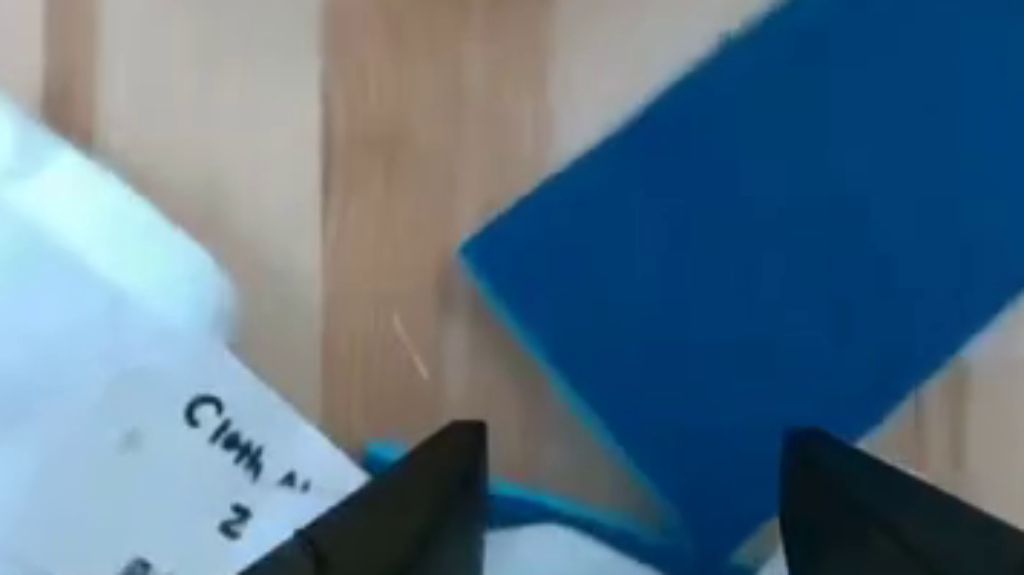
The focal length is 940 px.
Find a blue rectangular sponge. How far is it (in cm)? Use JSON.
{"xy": [760, 260], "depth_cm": 14.8}
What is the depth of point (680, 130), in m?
0.148
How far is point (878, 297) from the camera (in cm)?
14.9
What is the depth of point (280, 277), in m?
0.152
